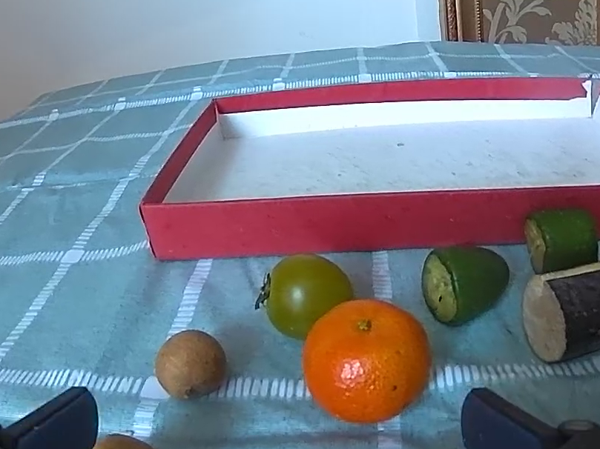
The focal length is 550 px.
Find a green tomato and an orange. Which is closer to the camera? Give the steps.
Green tomato: at (305, 285), depth ≈ 21.4 cm
Orange: at (367, 356), depth ≈ 17.3 cm
Comparison: 17.3 < 21.4
Closer: orange
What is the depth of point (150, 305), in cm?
26.5
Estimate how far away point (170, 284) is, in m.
0.28
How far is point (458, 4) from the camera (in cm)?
84.0
